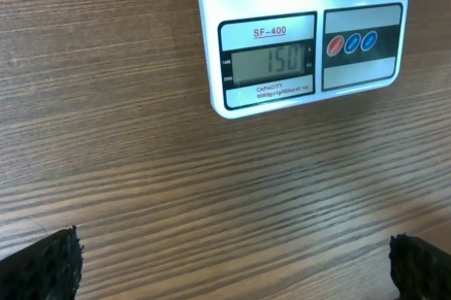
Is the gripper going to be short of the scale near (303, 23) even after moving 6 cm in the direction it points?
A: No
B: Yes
B
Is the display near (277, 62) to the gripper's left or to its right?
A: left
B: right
B
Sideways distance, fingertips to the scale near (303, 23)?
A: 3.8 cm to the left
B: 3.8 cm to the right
B
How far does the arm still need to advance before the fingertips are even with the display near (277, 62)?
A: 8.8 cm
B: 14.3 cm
B
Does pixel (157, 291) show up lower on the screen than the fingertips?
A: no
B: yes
B
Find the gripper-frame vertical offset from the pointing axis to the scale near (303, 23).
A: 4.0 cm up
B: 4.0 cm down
A
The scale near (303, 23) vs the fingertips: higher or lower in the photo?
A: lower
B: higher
B
